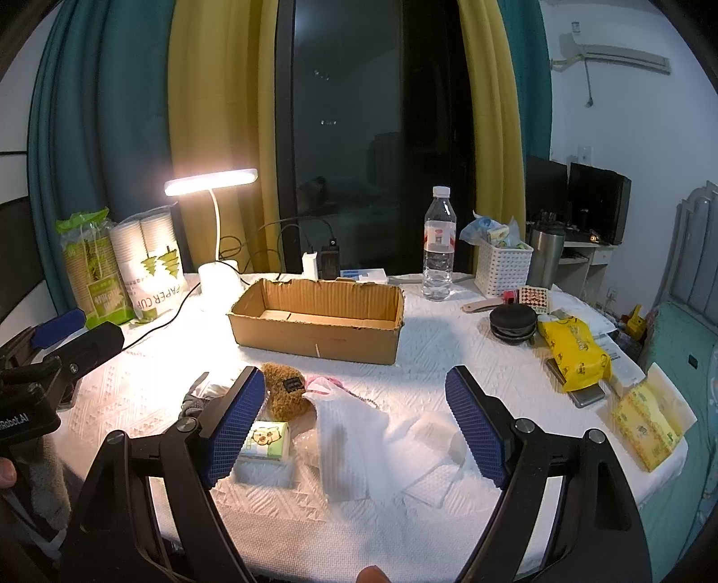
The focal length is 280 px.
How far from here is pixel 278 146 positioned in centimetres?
79.5

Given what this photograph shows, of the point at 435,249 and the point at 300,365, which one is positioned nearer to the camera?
the point at 300,365

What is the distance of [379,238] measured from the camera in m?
1.072

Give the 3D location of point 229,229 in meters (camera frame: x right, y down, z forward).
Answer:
(-0.334, -0.170, 0.673)

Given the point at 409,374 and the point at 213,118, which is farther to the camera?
the point at 213,118

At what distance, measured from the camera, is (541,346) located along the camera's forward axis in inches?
15.23

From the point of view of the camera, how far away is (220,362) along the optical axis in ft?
1.272

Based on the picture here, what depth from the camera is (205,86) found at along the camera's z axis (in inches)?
18.01

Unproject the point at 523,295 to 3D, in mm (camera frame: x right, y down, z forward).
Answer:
(334, 4, 474)

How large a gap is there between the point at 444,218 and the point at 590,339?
33.5 centimetres

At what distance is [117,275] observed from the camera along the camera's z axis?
1.390 feet

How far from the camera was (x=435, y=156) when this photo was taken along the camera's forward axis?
101.5cm

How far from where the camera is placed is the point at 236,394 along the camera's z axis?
89mm

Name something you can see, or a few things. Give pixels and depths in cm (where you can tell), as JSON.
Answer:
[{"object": "cardboard box", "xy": [318, 321]}, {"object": "counter", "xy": [448, 354], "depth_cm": 40.1}, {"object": "white cloth bag", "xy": [350, 441]}]

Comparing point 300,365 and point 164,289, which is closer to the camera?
point 300,365

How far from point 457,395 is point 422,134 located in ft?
3.671

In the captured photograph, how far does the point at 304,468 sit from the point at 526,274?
1.793ft

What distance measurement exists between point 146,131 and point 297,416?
78.6 centimetres
